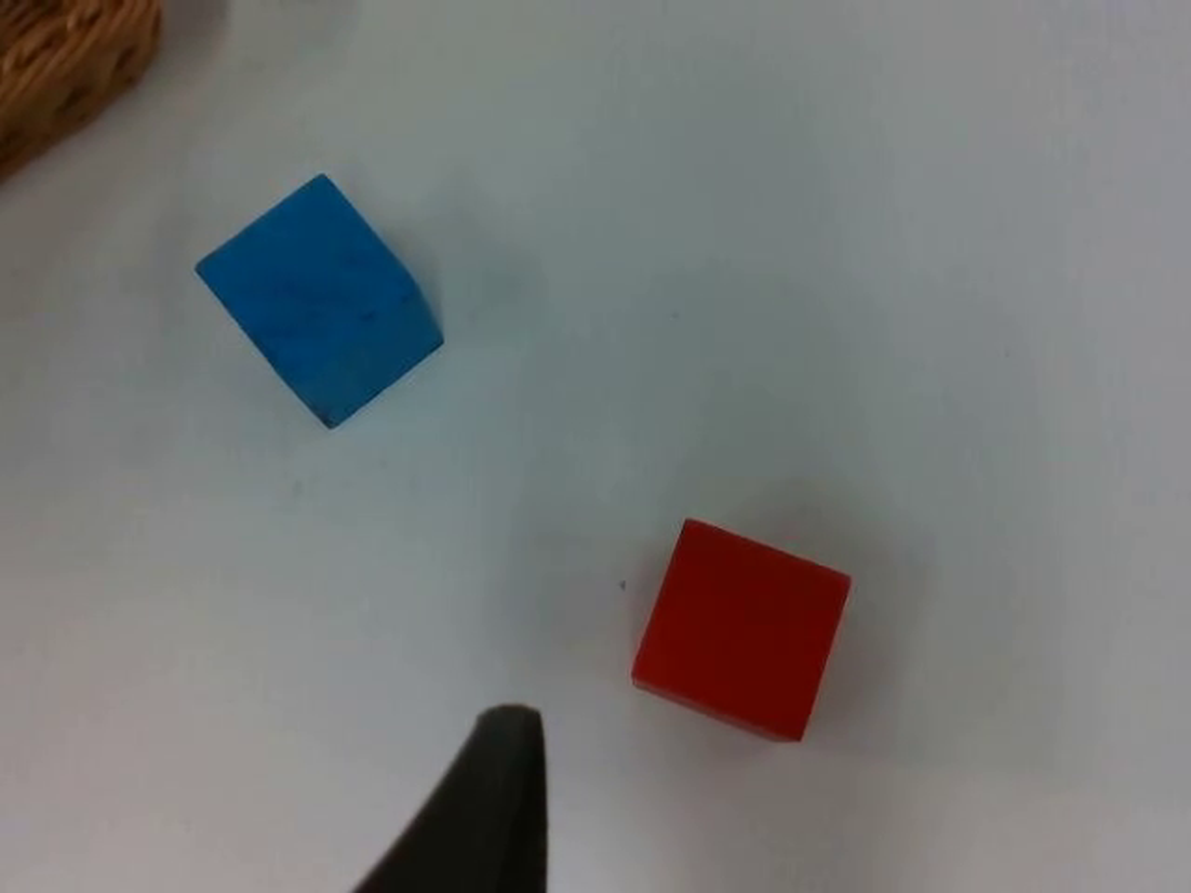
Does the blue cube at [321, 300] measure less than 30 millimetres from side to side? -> No
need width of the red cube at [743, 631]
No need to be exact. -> The width of the red cube at [743, 631] is 49 millimetres.
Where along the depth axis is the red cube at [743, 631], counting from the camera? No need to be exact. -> From the viewpoint of this photo, the red cube at [743, 631] is 309 millimetres away.
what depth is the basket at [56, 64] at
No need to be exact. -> From the lens, the basket at [56, 64] is about 351 millimetres away.
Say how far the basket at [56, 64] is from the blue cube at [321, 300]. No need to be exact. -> Measured point to point, the basket at [56, 64] and the blue cube at [321, 300] are 111 millimetres apart.
